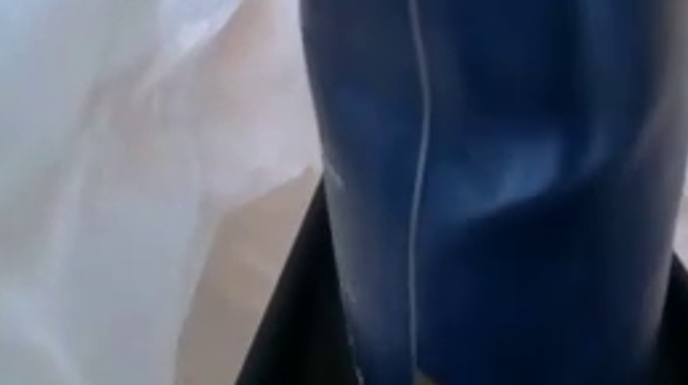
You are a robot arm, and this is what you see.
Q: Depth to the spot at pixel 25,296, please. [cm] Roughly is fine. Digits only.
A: 15
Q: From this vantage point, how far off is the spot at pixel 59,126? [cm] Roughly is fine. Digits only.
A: 15
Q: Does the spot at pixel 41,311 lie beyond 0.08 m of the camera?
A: yes
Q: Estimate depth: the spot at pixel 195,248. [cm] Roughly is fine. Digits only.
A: 21
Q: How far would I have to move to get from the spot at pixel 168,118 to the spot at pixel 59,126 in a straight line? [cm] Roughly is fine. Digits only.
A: 4
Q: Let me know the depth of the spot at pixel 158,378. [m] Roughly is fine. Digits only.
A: 0.19
